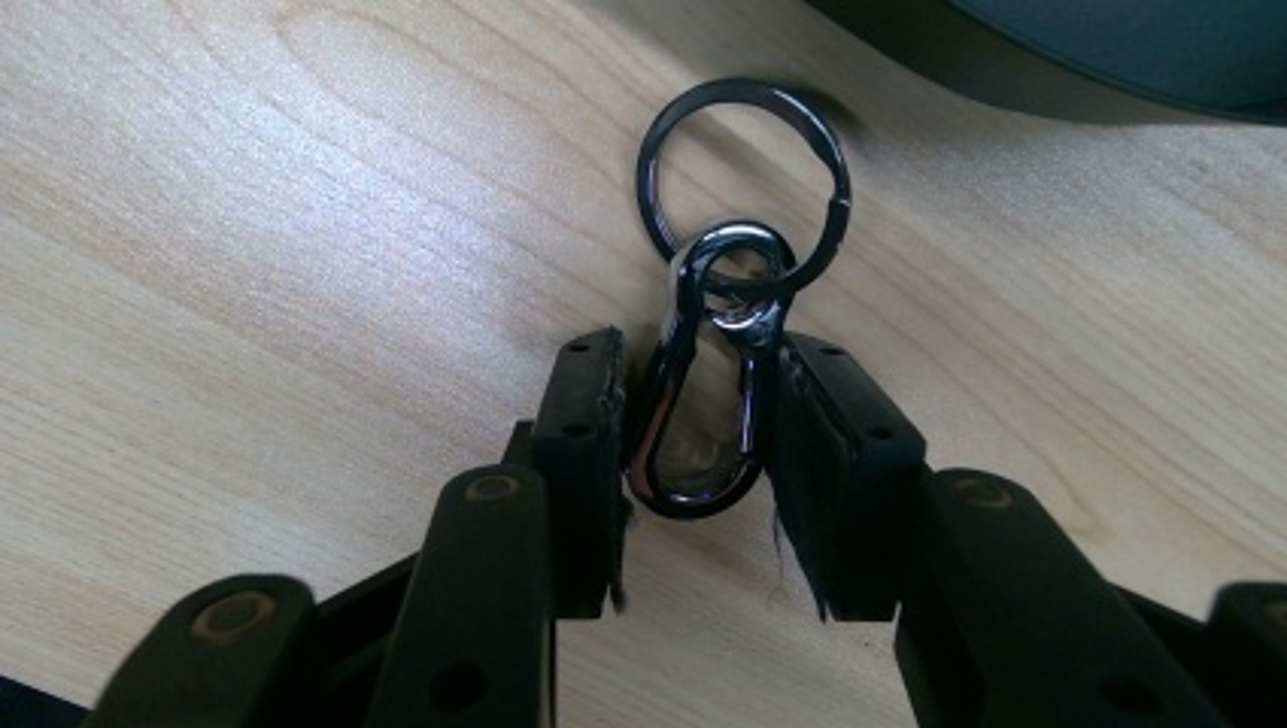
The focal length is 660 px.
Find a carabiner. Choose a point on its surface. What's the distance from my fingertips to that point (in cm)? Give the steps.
Where the fingertips would meet: at (694, 402), depth ≈ 11.2 cm
Carabiner: at (684, 498), depth ≈ 9.2 cm
Forward = object depth - fingertip depth = 9.2 - 11.2 = -2.0 cm
Right of the fingertips ≈ -0.3 cm
Down from the fingertips ≈ 1.2 cm
Straight-line distance = √(forward² + right² + down²) = √((-2.0)² + (-0.3)² + 1.2²) = 2.4 cm
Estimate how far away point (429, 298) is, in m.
0.102
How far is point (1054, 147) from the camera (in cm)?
9.4
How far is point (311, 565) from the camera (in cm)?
11.9
